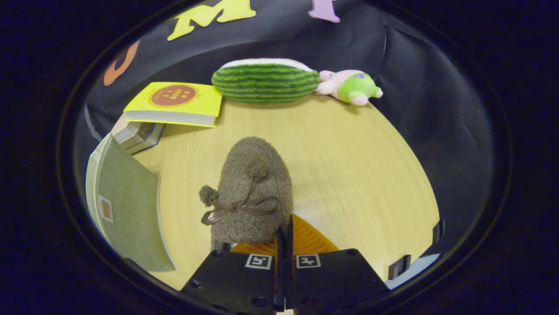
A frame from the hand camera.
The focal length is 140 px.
Tell me: the yellow book at x=174, y=102 or the shoe at x=253, y=192, which is nearer the camera?
=> Pretty sure it's the shoe.
what depth is the spot at pixel x=203, y=77 at
=> I'd estimate 16.0in.
Depth ordering question: the spot at pixel x=237, y=66 in front of the spot at pixel x=311, y=238 relative to the camera? Write 1 for yes and 0 for no.
=> 0
the depth at the striped green watermelon cushion at x=266, y=81?
=> Depth: 10.9in.
the spot at pixel x=303, y=129 further than 30in from cam
Write 1 for yes and 0 for no.
=> 0
What distance is the spot at pixel x=326, y=242 from the camera at?
=> I'd estimate 3.5in.
From this vantage point, how far off is the spot at pixel x=184, y=205?
=> It's 7.7in away.
The spot at pixel x=188, y=189 is how far from the camera?
=> It's about 8.4in away.
